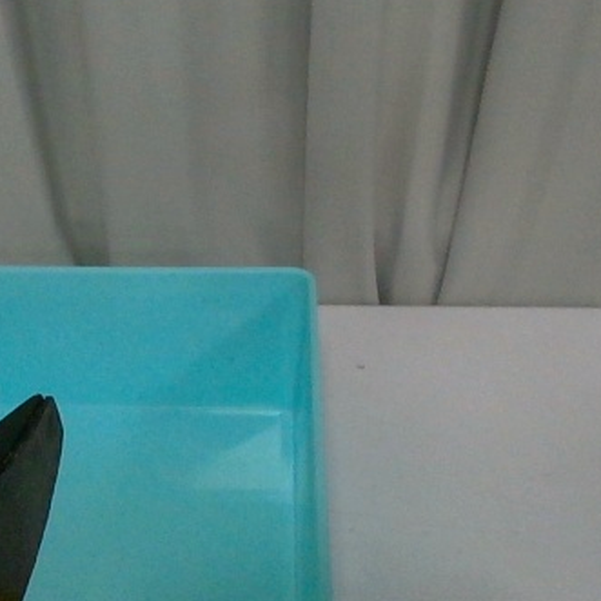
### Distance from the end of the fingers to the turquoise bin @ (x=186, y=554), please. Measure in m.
0.303

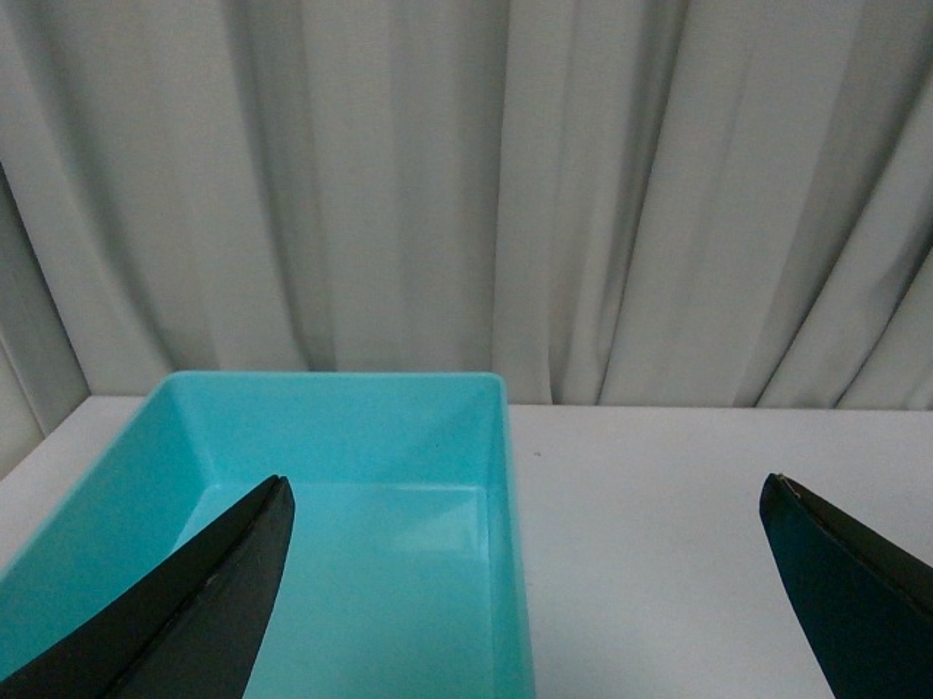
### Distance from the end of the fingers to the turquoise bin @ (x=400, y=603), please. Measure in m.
0.302

